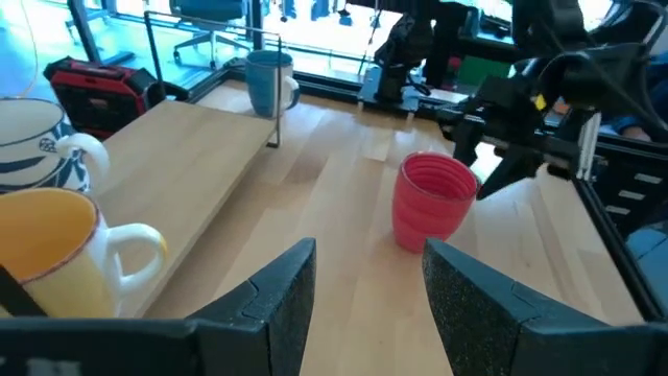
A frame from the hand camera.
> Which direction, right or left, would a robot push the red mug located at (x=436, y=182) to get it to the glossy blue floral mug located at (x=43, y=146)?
left
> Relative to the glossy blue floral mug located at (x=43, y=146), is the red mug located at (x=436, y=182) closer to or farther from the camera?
farther
